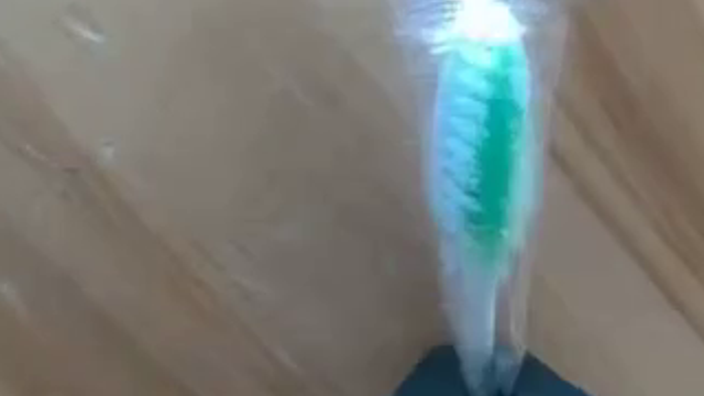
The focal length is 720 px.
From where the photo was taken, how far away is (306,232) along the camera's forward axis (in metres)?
0.098

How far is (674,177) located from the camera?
0.097m

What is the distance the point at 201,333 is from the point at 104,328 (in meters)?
0.013

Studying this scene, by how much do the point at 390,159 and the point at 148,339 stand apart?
4.2cm

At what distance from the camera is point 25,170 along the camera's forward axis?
97 mm

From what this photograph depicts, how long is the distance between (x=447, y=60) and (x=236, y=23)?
1.07 inches

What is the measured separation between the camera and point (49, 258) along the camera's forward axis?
9.9 cm

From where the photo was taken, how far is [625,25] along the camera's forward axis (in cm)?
9.3

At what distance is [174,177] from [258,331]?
0.079 feet

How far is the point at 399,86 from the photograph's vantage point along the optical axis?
3.72 inches

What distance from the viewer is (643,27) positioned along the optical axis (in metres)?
0.093

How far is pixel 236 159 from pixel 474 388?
0.144 feet

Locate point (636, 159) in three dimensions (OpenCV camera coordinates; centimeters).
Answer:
(4.0, -0.5, 9.6)

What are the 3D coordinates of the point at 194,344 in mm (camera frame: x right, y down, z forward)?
(-22, 21, 101)

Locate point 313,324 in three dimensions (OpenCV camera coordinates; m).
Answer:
(-0.005, 0.018, 0.101)

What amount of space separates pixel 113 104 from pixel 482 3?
4.9cm

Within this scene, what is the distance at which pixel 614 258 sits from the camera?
0.099 metres

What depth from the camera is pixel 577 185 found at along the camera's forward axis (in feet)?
0.317
